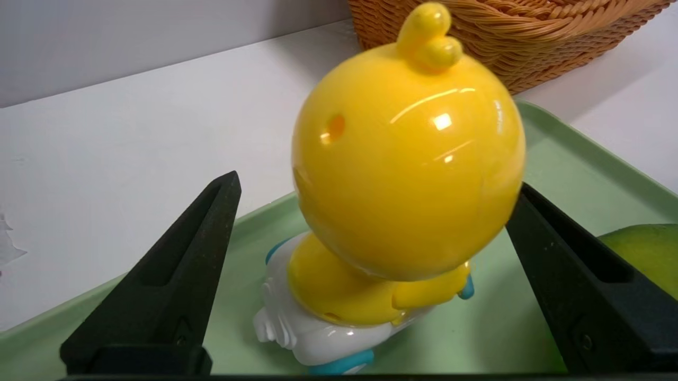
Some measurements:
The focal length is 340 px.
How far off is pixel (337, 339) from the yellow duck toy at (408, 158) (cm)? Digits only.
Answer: 7.8
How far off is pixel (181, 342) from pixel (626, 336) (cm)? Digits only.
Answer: 9.1
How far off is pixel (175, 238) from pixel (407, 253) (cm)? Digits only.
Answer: 5.9
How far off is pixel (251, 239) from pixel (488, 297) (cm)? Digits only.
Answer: 11.8
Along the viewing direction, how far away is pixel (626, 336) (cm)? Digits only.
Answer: 6.5
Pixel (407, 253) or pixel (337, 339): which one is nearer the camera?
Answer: pixel (407, 253)
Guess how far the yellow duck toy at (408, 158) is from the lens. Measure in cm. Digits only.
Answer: 5.8
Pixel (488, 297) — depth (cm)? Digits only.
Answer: 16.1
